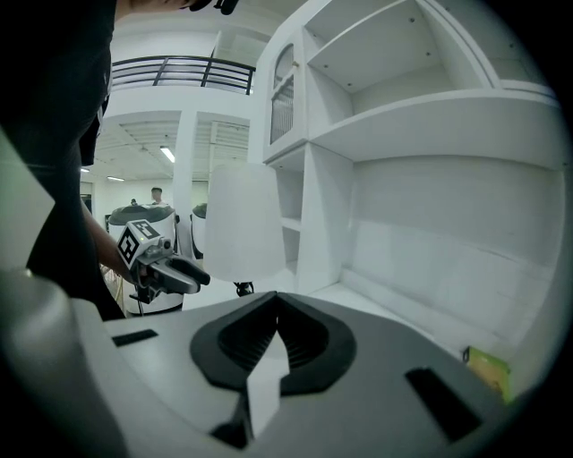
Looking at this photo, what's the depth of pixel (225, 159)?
119.9 in.
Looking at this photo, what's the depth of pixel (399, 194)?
13.5 in.
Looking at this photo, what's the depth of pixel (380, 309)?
13.7 in.
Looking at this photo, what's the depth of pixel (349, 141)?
12.0 in.
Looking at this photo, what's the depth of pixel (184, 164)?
56.4 in.
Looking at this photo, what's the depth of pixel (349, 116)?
15.8 in.
